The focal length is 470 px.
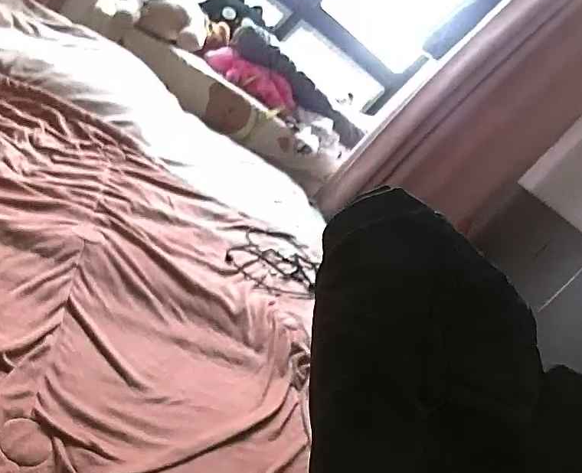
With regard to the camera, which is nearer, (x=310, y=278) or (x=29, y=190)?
(x=29, y=190)

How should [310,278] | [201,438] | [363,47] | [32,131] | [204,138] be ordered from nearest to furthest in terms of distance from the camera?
[201,438] < [32,131] < [310,278] < [204,138] < [363,47]

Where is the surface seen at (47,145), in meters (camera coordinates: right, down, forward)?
(-0.458, -0.200, 0.805)

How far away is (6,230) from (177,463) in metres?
0.379

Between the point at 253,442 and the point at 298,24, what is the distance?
2350mm

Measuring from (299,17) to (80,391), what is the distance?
93.88 inches

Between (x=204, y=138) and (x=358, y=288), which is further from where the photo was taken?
(x=204, y=138)

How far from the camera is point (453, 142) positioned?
181.2 centimetres

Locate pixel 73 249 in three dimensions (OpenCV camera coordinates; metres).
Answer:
(-0.299, 0.001, 0.604)

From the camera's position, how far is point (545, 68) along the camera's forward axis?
1718 millimetres

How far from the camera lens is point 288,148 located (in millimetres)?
1827

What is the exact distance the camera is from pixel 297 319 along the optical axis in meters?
0.857

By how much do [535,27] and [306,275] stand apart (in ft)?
4.725

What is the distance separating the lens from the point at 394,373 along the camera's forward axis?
0.099 m

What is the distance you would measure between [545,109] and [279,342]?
1.740 m

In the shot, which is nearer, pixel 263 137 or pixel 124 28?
pixel 124 28

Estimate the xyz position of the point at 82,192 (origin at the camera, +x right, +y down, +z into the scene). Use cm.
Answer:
(-35.1, -9.3, 74.7)

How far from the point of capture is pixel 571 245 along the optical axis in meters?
1.730

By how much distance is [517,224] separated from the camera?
1995 mm

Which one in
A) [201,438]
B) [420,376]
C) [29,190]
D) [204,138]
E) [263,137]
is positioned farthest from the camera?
[263,137]

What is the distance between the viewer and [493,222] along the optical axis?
6.891 feet

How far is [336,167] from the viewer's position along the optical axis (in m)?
1.913

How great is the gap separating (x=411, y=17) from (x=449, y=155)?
1104 mm
